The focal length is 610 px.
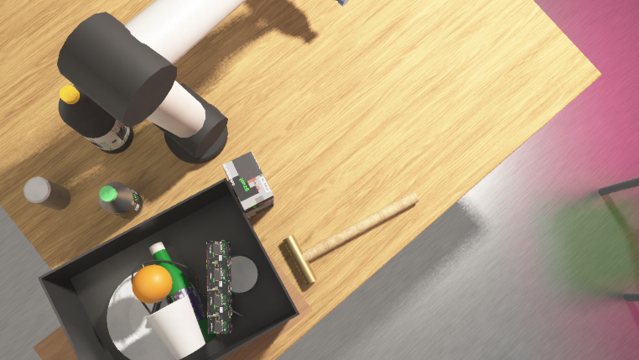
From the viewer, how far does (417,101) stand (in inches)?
56.37

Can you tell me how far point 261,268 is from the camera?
4.398ft

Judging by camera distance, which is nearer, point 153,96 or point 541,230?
point 153,96

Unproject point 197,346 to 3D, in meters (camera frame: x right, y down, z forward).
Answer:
(-0.233, 0.318, 1.164)

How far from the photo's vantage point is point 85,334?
1.22 metres

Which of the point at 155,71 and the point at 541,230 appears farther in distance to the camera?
the point at 541,230

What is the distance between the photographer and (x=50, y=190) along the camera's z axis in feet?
3.97

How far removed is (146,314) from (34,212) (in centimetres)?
33.3

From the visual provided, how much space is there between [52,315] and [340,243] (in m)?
1.22

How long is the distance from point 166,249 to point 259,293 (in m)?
0.23

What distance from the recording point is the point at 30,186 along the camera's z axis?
3.950ft

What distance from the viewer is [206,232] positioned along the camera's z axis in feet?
4.41

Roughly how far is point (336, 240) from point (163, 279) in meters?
0.38

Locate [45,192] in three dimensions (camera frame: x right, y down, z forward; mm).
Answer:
(-544, 25, 1204)

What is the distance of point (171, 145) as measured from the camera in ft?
4.39

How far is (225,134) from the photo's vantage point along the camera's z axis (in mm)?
1351

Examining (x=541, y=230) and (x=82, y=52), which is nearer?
(x=82, y=52)
